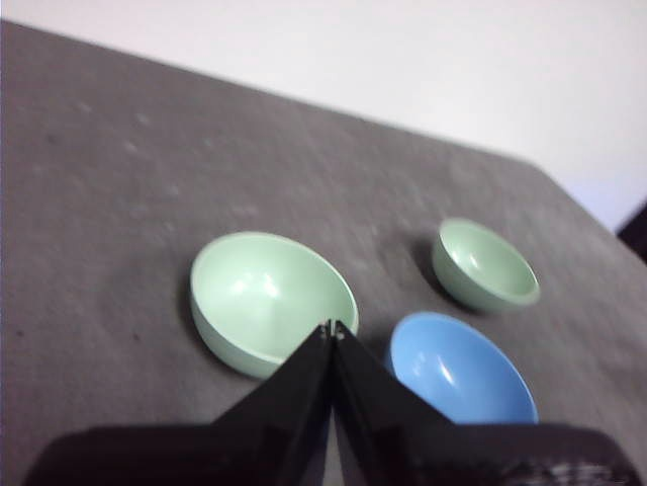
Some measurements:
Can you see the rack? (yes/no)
no
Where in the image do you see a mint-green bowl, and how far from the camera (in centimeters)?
[273, 301], 42 cm
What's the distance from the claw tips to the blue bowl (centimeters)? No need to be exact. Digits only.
34
